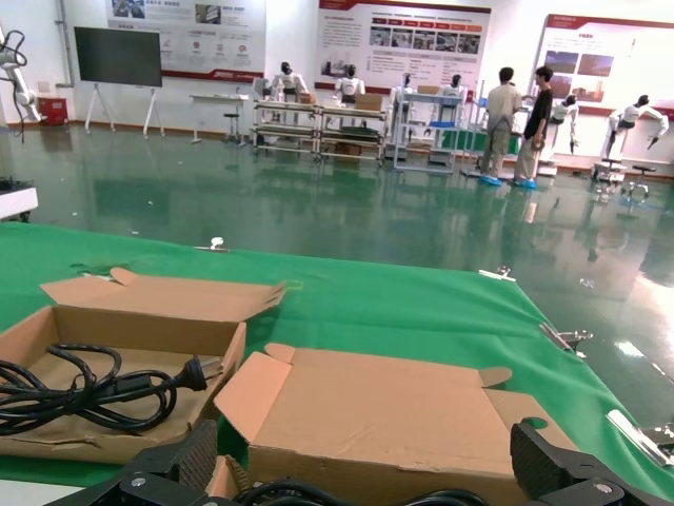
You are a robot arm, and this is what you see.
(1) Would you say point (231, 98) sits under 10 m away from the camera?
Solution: yes
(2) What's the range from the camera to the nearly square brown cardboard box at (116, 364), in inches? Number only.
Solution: 16.4
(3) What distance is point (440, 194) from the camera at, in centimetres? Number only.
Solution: 516.9
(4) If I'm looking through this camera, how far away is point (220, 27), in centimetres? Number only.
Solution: 596.6
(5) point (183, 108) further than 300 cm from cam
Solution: yes
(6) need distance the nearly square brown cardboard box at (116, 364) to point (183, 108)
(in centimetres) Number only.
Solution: 664.8
